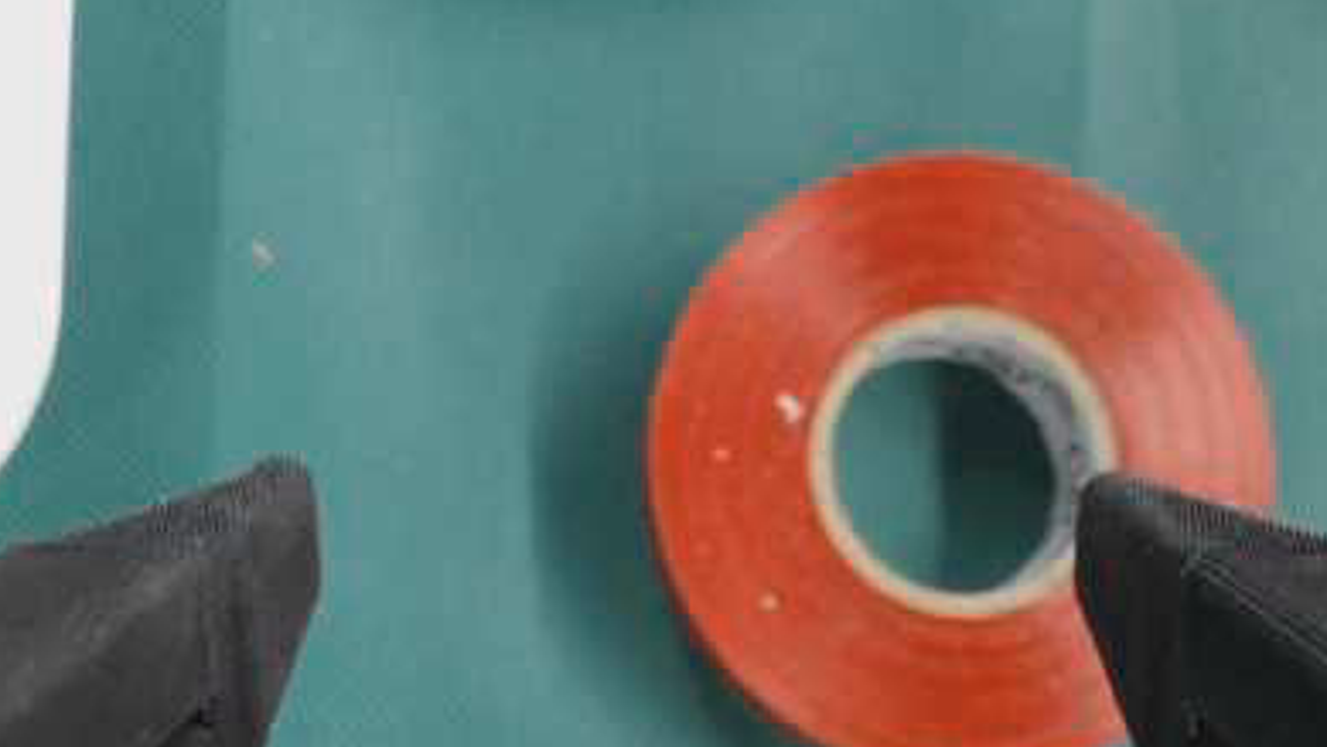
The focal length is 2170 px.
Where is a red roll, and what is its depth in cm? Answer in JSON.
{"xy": [973, 260], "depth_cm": 26.0}
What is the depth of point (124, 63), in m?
0.272
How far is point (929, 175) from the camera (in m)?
0.262
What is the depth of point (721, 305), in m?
0.257
